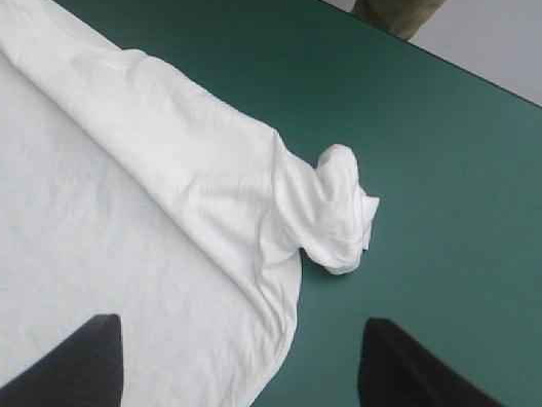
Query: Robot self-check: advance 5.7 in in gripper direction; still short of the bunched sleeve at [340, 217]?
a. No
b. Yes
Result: b
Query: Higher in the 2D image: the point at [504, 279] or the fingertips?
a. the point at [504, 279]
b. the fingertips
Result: a
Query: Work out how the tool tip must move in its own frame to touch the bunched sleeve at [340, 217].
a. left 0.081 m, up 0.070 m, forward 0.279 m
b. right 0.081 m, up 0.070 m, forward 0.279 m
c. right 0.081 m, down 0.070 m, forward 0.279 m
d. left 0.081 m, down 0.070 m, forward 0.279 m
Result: c
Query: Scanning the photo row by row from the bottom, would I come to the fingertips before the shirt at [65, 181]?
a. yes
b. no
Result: a
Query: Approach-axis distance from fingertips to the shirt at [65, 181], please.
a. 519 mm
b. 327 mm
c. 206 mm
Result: b
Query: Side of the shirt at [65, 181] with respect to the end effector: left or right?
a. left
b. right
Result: a
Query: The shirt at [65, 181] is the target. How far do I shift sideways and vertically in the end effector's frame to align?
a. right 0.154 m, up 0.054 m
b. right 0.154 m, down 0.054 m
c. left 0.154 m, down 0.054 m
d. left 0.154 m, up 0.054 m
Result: c
